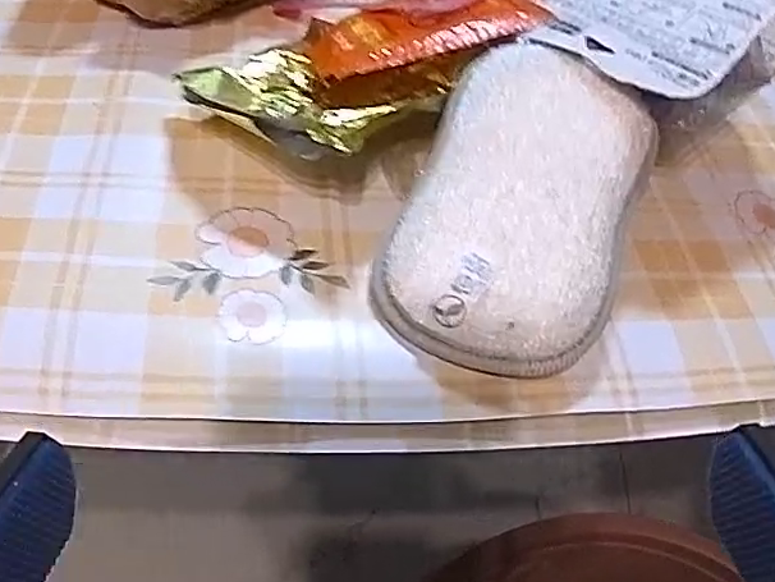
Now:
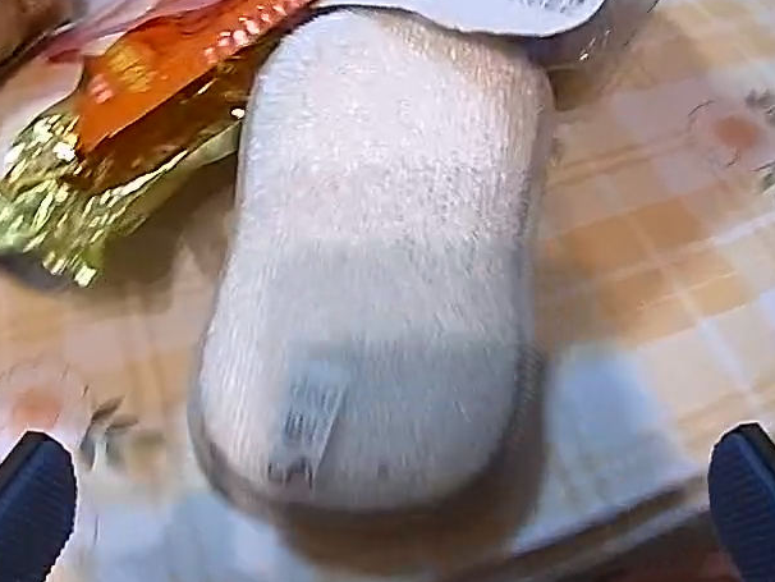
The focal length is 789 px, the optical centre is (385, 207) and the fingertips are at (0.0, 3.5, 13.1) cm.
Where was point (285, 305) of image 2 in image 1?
[466, 210]
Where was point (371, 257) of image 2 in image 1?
[529, 197]
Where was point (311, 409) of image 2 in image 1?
[473, 274]
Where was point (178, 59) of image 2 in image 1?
[404, 40]
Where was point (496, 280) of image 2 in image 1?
[603, 236]
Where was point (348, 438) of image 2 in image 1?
[490, 301]
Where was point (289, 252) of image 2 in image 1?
[476, 180]
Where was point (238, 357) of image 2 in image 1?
[427, 233]
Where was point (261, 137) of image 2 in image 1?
[467, 106]
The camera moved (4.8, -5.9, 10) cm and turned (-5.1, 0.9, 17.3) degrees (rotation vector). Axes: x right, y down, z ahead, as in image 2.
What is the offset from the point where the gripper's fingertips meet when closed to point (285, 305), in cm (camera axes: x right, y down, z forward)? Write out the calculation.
Same point in image 1: (466, 210)
Lens distortion: small
With the camera's turn undone = (466, 210) rotated by (5.1, -0.9, -17.3) degrees = (441, 118)
Disparity in y = 118 - 305 = -187 px
Pixels from centre = 118 - 207 = -89 px
Depth = (focal length * move down - pixels from centre * move ahead) / disparity = (789 * (-5.9) - (-89) * 10) / (-187) = (-4655.1 - (-890)) / (-187) = -3765.1 / (-187) = 20.1 cm
Right of the camera = (x - centre x) * depth / focal length = (285 - 385) * 20.1 / 789 = -2.5 cm
Down from the camera = (y - centre y) * depth / focal length = (305 - 207) * 20.1 / 789 = 2.5 cm
From the fingertips = (right, down, depth) - fingertips = (-2.5, 2.5, 20.1) - (0.0, 3.5, 13.1) = (-2.5, -1.0, 7.0) cm
Between the fingers? no
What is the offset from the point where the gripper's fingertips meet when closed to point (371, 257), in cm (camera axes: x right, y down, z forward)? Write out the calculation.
Same point in image 1: (529, 197)
Lens distortion: small
With the camera's turn undone = (529, 197) rotated by (5.1, -0.9, -17.3) degrees = (497, 87)
Disparity in y = 87 - 257 = -170 px
Pixels from centre = 87 - 207 = -120 px
Depth = (focal length * move down - pixels from centre * move ahead) / disparity = (789 * (-5.9) - (-120) * 10) / (-170) = (-4655.1 - (-1200)) / (-170) = -3455.1 / (-170) = 20.3 cm
Right of the camera = (x - centre x) * depth / focal length = (371 - 385) * 20.3 / 789 = -0.4 cm
Down from the camera = (y - centre y) * depth / focal length = (257 - 207) * 20.3 / 789 = 1.3 cm
From the fingertips = (right, down, depth) - fingertips = (-0.4, 1.3, 20.3) - (0.0, 3.5, 13.1) = (-0.4, -2.2, 7.2) cm
Between the fingers? no
